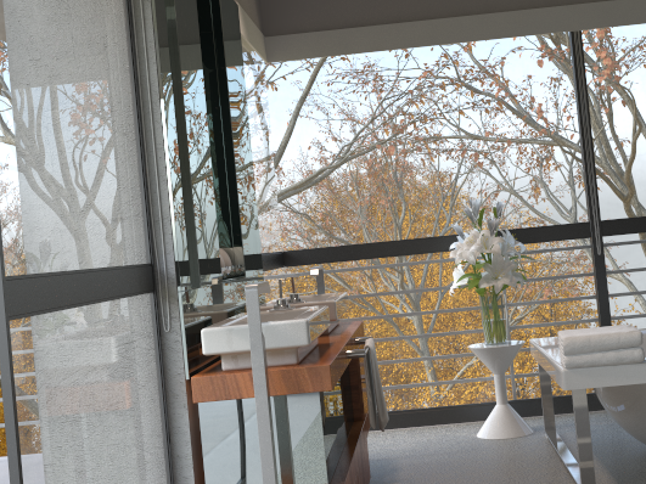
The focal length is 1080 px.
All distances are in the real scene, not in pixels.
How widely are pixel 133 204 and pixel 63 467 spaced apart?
1.20 metres

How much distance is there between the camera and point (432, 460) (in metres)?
5.26

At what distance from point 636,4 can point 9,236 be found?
14.0 ft

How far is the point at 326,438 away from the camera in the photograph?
359 centimetres

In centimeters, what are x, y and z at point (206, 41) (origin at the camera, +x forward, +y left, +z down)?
(471, 51, -87)

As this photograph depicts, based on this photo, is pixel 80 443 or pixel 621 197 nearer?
pixel 80 443

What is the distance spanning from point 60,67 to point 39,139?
50cm

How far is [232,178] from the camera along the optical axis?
15.4ft

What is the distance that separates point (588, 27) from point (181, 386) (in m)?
3.65

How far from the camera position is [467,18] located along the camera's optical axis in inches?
242

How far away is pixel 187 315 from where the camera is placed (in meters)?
3.60

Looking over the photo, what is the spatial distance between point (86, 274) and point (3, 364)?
595 millimetres

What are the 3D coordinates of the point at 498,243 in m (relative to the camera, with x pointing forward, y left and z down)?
(5.56, -0.91, 0.01)

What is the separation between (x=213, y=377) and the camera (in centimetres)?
347

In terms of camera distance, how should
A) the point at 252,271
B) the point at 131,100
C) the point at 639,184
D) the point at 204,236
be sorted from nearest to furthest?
the point at 204,236, the point at 252,271, the point at 131,100, the point at 639,184

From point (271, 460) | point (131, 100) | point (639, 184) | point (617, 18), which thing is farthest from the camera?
point (639, 184)

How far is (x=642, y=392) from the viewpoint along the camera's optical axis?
4.53 m

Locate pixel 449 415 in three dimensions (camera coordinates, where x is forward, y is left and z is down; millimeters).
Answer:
(6214, -730, 997)

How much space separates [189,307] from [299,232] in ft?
107

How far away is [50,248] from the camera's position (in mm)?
4860

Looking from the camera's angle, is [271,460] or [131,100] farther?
[131,100]

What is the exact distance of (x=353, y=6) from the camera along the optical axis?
20.4ft
